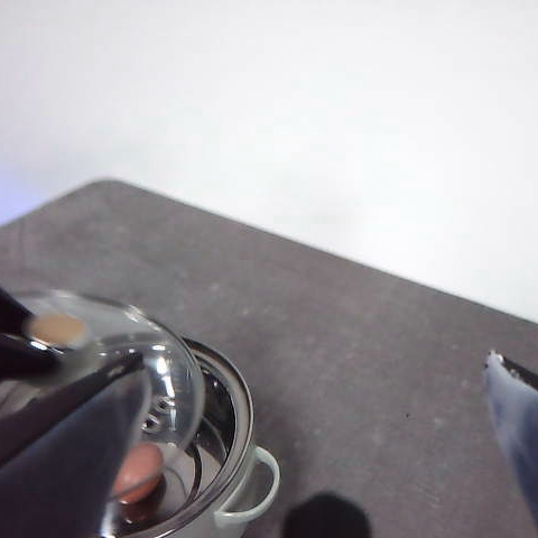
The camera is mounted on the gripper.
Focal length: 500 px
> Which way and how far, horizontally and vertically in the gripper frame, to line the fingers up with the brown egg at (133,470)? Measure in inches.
The gripper should go 6.4 in left and 10.1 in down.
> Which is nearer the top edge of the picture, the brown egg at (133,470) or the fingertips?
The fingertips are nearer the top of the picture than the brown egg at (133,470).
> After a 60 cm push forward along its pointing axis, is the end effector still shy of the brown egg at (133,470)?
no
